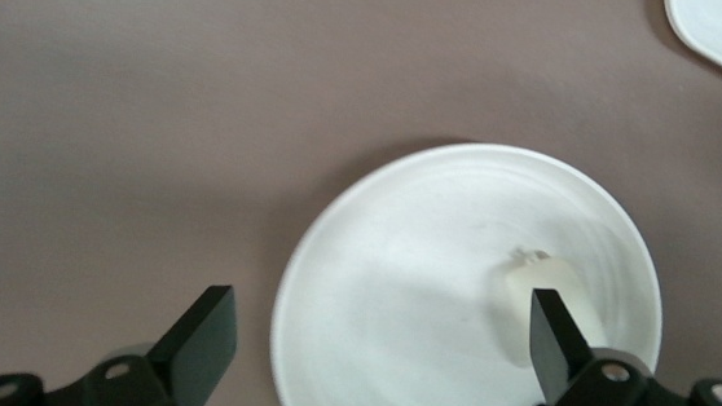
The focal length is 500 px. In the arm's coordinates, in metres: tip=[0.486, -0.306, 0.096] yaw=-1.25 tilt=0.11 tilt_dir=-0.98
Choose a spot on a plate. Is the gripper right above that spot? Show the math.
Plate: at (397, 332)
Where the gripper would land: (375, 238)
Gap right in the image ~ 0.012 m
Gap up in the image ~ -0.053 m
Image right, in the arm's axes = (cos(yaw), sin(yaw)) = (cos(-1.25), sin(-1.25)) = (0.315, -0.949)
Image up, in the arm's axes = (-sin(yaw), cos(yaw)) = (0.949, 0.315)
Move = gap right * image right + gap up * image up = 0.012 * (0.315, -0.949) + (-0.053) * (0.949, 0.315) = (-0.047, -0.028) m
Target = tip + move = (0.486, -0.306) + (-0.047, -0.028) = (0.439, -0.334) m
Distance to move = sqrt((-0.047)**2 + (-0.028)**2) = 0.055 m
Lined up (within 0.02 m)? 0.055 >= 0.02, so no
